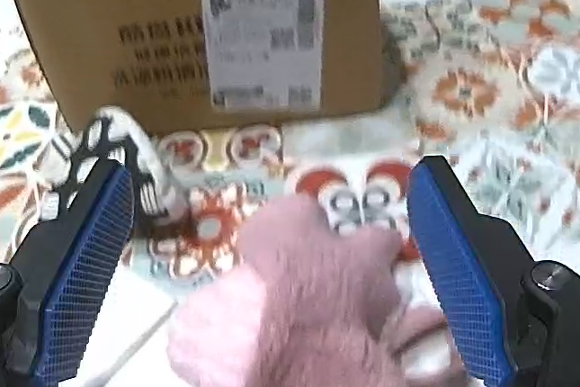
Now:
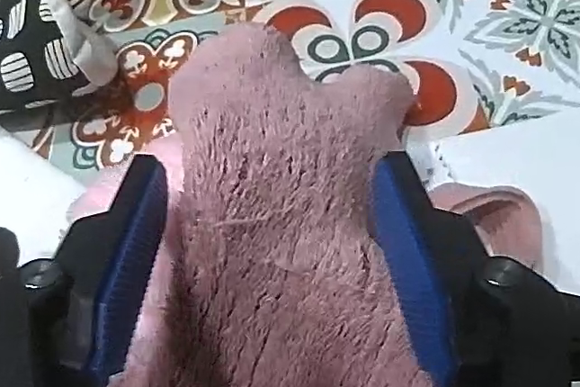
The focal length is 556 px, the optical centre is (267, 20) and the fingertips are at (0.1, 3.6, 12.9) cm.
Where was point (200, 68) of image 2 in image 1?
[268, 224]
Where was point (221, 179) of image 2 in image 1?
[288, 298]
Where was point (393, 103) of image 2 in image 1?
[390, 249]
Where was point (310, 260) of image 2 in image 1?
[334, 346]
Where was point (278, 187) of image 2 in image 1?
[318, 302]
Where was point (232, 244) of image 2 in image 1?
[291, 335]
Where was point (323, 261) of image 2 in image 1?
[342, 346]
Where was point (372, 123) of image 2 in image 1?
[375, 263]
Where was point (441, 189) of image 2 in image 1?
[416, 308]
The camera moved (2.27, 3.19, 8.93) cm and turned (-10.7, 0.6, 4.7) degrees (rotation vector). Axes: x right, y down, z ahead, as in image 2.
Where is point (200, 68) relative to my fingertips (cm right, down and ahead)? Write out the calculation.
In image 1: (268, 224)
Lens distortion: small
With the camera's turn undone = (268, 224) rotated by (10.7, -0.6, -4.7) degrees = (274, 112)
Shift in x = 274 - 200 = 74 px
Pixels from centre = 274 - 267 = 7 px
Depth = (focal length * move right - pixels from centre * move ahead) / shift = (556 * 2.27 - 7 * 8.93) / 74 = (1262.12 - 62.51) / 74 = 1199.61 / 74 = 16.2 cm
Right of the camera = (x - centre x) * depth / focal length = (200 - 267) * 16.2 / 556 = -2.0 cm
Down from the camera = (y - centre y) * depth / focal length = (68 - 20) * 16.2 / 556 = 1.4 cm
From the fingertips = (right, down, depth) - fingertips = (-2.0, 1.4, 16.2) - (0.1, 3.6, 12.9) = (-2.1, -2.2, 3.3) cm
Is that point where the fingertips would close? no
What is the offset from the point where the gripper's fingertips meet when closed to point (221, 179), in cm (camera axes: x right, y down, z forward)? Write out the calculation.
In image 1: (288, 298)
Lens distortion: too large to triangulate
Depth ≈ 12.2 cm
Right of the camera = (x - centre x) * depth / focal length = (221 - 267) * 12.2 / 556 = -1.0 cm
Down from the camera = (y - centre y) * depth / focal length = (179 - 20) * 12.2 / 556 = 3.5 cm
From the fingertips = (right, down, depth) - fingertips = (-1.0, 3.5, 12.2) - (0.1, 3.6, 12.9) = (-1.1, -0.1, -0.7) cm
Is that point where the fingertips would close? yes
